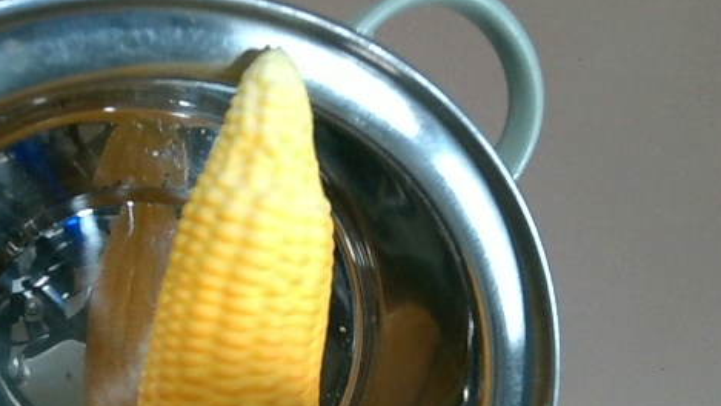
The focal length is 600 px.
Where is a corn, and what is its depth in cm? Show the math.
Location: (228, 403)
Edges: (151, 337), (322, 355)
Apparent size = √((322 - 151)² + (355 - 337)²) = 172 px
Real size ≈ 4.4 cm
Depth = focal length × real size / apparent size = 600 × 4.4 / 172 = 15.3 cm
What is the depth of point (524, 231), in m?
0.173
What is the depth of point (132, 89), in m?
0.141
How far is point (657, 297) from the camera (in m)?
0.393
